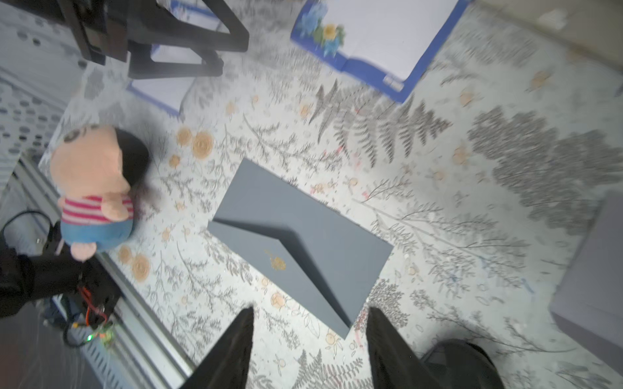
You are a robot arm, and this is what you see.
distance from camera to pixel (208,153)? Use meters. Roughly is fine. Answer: 0.33 meters, roughly.
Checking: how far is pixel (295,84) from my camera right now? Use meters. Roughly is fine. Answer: The camera is 0.29 meters from pixel (295,84).
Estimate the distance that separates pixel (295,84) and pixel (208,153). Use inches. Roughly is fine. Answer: 6 inches
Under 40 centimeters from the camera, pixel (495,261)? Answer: Yes.
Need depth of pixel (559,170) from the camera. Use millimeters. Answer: Somewhere near 204 millimeters.
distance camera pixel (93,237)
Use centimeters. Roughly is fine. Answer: Maybe 30 centimeters.
